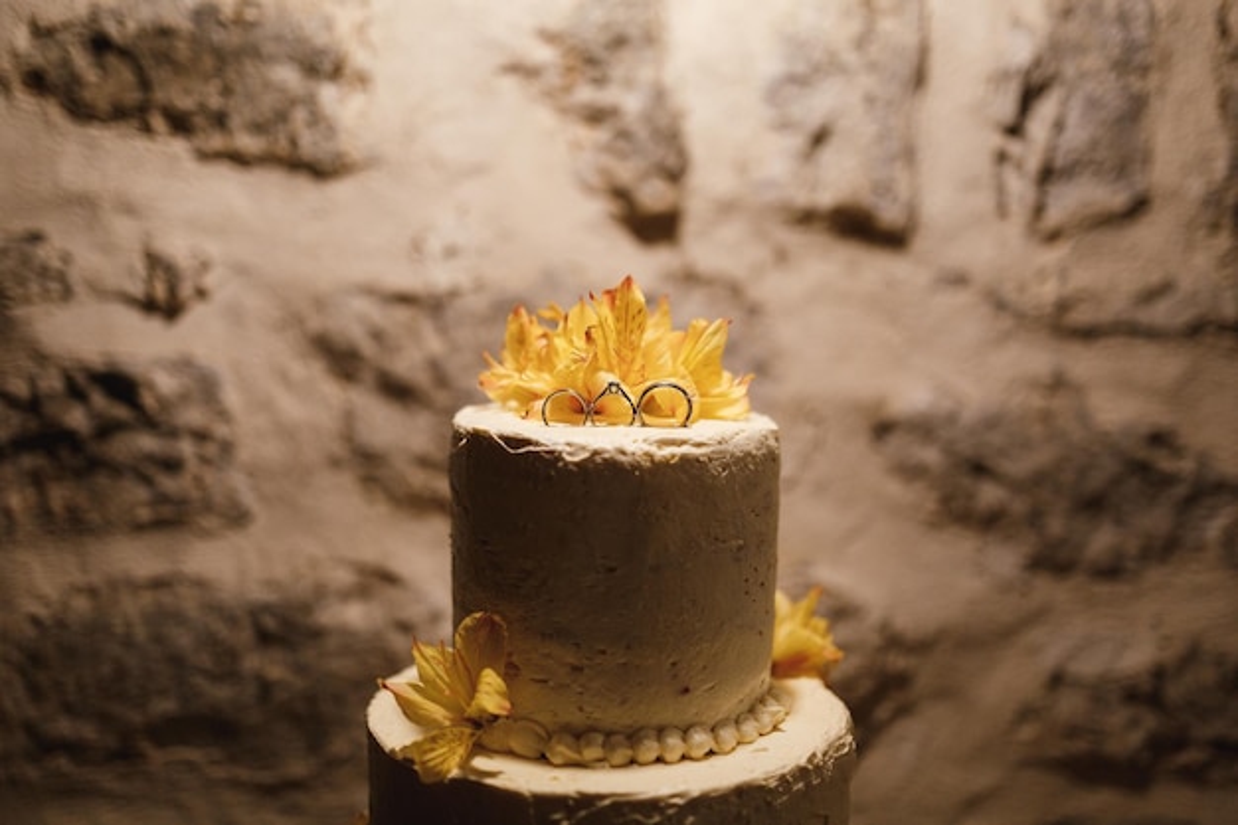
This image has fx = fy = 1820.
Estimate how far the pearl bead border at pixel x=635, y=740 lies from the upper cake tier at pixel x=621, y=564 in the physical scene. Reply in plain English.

Just about 70 millimetres.

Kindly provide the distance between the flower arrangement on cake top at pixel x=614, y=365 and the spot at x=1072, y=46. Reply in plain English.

That's roughly 336 millimetres.

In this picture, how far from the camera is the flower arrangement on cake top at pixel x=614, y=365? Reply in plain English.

Estimated at 728 millimetres.

